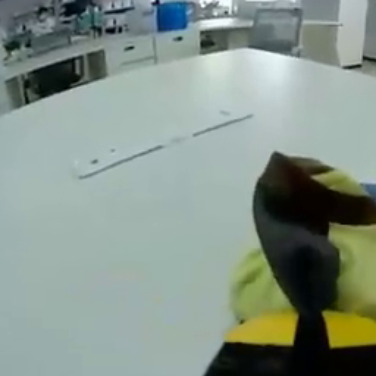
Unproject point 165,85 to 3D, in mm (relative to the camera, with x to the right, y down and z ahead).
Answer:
(-68, -247, 747)

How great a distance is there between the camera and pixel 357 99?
53.9 cm

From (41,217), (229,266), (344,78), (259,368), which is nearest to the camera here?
(259,368)

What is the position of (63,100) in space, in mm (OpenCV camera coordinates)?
(-364, -227, 797)

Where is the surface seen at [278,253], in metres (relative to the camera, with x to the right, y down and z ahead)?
(0.037, 0.028, 0.126)

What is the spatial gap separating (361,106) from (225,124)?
268 millimetres

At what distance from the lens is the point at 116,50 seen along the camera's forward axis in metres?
2.122

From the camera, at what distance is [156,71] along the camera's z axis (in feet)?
2.983

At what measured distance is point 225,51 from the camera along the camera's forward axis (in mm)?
1075

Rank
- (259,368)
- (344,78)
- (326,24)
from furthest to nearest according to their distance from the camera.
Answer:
(326,24)
(344,78)
(259,368)

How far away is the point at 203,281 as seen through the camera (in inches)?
9.35

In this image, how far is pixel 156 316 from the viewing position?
0.218 metres

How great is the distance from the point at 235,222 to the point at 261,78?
53.2cm

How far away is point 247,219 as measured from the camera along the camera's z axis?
0.950 ft

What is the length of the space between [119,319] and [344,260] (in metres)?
0.170

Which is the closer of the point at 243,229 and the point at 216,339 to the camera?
the point at 216,339

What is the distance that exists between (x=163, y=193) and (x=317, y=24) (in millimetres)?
3464

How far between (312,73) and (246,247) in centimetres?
63.6

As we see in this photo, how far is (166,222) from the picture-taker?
0.307m

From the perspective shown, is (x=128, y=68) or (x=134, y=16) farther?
(x=134, y=16)

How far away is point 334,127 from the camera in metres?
0.436

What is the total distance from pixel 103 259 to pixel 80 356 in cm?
9.8
